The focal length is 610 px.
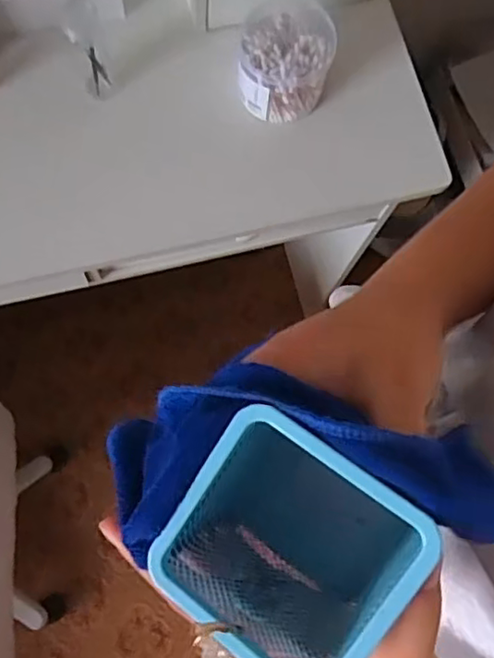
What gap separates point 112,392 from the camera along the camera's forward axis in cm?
152.9

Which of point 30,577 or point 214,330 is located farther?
point 214,330

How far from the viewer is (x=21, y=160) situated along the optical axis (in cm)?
75.1

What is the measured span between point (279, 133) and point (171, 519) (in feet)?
1.99

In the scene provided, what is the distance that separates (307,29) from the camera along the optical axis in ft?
2.14

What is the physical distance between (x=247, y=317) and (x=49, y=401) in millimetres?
541

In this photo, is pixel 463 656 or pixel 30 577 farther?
pixel 30 577

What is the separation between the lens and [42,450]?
1444 mm

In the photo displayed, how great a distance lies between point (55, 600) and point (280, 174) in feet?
3.28

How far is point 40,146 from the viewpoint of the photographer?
0.74m

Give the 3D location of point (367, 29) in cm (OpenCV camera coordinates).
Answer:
(13.7, -34.8, 73.0)

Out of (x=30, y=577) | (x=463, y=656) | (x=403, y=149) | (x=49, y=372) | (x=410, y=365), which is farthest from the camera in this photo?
(x=49, y=372)

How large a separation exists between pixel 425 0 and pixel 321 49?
1.917 ft

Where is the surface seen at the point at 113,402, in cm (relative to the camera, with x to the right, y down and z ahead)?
(-34.4, 18.9, 153.3)

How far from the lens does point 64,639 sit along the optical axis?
121.1cm

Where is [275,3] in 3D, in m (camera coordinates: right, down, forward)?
(0.028, -0.347, 0.662)

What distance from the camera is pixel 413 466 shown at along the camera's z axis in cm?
20.3

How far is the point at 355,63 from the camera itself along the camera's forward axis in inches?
28.59

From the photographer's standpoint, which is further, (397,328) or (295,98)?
(295,98)

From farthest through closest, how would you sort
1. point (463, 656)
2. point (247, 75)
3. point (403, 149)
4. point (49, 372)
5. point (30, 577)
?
point (49, 372), point (30, 577), point (403, 149), point (247, 75), point (463, 656)

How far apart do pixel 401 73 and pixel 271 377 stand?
60.7cm

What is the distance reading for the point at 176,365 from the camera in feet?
5.20

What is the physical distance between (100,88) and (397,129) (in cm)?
34.7
